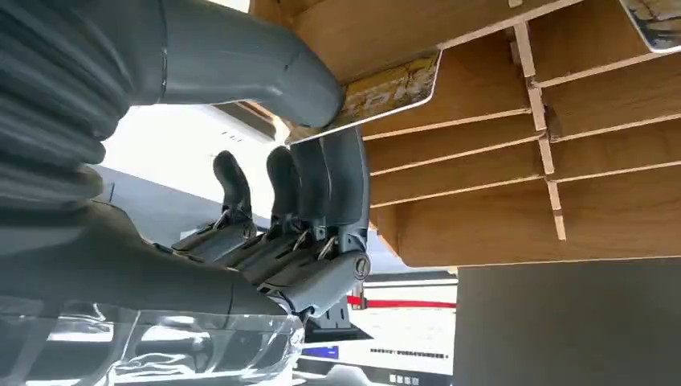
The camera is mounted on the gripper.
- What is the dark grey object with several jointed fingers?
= A robot hand
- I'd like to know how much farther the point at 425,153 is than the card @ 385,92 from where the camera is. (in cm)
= 4.4
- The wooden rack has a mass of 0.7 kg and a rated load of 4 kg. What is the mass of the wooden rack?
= 0.7 kg
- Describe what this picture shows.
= A dark grey mechanical gripper pinches a thin patterned item beside a brown wooden rack with several compartments, with a printed label in the background.
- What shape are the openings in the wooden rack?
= Rectangular
